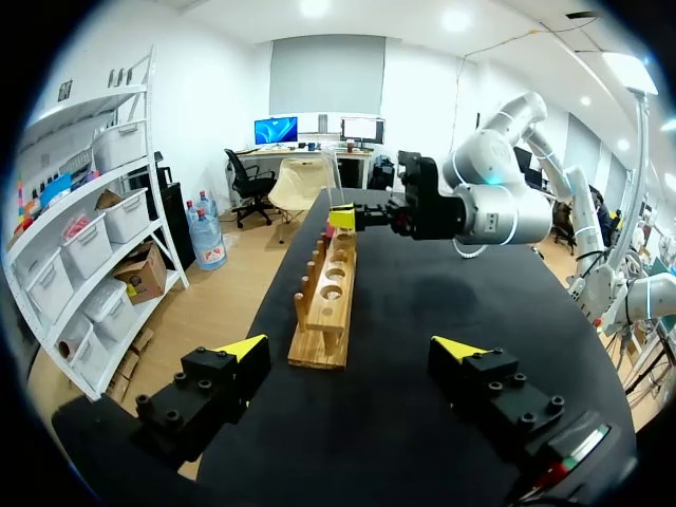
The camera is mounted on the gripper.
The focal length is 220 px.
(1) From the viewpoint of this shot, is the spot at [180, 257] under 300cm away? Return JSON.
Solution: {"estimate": true}
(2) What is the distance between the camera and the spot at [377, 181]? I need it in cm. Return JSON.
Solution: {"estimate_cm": 269.2}
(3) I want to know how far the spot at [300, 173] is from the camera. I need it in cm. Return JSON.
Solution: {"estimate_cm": 193.3}
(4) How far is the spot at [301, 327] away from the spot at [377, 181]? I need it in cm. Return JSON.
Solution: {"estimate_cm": 268.2}
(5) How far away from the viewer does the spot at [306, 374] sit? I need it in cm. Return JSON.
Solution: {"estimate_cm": 22.9}
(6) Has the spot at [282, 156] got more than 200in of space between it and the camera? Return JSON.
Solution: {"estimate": false}
